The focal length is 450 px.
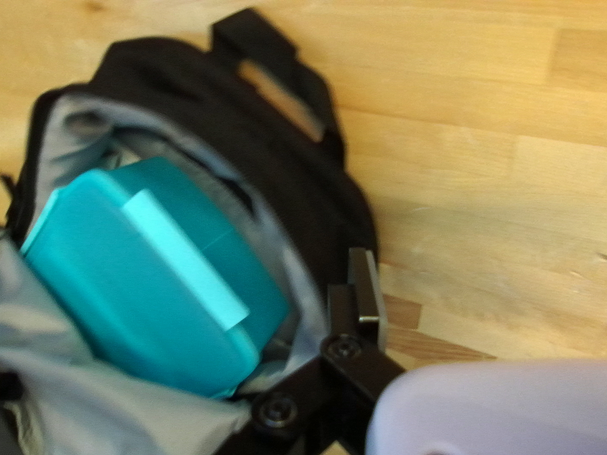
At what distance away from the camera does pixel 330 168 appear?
0.930ft

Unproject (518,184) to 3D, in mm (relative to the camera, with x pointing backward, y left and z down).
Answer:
(-268, -130, -26)

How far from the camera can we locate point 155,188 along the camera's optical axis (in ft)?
0.977

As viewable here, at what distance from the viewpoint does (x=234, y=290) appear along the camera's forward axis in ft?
0.950

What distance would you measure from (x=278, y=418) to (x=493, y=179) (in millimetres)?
229

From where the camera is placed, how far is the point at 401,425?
0.071 m

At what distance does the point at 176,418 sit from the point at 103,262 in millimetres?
122

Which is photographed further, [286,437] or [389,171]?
[389,171]

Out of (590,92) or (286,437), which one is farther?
(590,92)

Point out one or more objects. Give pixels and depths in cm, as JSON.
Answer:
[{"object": "lunch box", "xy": [133, 278], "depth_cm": 31.4}]

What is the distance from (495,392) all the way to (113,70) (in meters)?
0.293

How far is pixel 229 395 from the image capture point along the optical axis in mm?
327

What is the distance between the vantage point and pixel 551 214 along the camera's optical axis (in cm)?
26.7

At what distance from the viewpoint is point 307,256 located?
0.253m

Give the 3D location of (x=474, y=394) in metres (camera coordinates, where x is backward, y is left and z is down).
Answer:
(-0.074, -0.029, 0.028)

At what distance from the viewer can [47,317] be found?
33.0 cm

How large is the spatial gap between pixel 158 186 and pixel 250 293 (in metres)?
0.095

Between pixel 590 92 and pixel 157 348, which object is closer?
pixel 590 92
